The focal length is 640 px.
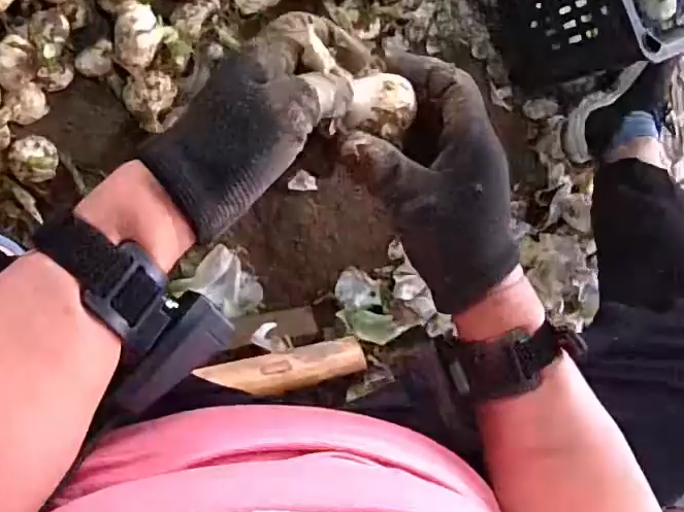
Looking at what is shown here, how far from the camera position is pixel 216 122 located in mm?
275

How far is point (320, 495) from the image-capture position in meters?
0.263

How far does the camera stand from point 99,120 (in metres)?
0.570

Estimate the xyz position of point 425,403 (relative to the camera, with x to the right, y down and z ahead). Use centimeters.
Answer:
(5.2, 9.1, 38.1)

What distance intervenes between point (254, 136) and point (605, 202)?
545mm

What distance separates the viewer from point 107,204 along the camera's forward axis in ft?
0.863

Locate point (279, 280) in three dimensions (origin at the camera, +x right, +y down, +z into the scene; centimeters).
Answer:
(-6.6, 2.7, 67.6)

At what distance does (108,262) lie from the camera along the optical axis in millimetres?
260

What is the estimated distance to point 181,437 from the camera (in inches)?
11.89

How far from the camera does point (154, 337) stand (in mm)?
289

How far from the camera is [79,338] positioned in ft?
0.825

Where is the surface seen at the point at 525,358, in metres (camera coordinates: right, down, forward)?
(0.102, 0.057, 0.339)

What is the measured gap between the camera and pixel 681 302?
47.7cm
